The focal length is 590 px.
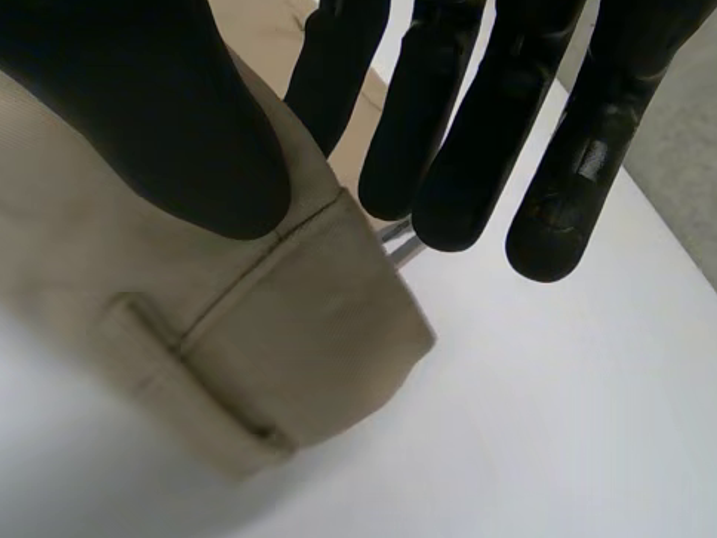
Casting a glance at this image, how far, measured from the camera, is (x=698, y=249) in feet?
2.131

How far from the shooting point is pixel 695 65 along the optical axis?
0.622m

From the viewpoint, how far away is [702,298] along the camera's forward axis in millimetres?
621

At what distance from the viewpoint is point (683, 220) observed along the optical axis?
65.6 centimetres

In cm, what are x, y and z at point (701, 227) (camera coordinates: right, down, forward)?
(38.4, -4.6, 64.4)

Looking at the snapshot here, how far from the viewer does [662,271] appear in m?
0.608

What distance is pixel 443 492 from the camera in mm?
273

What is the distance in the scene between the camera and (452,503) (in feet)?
0.895

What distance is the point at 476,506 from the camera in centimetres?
28.0

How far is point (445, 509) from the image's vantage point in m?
0.269
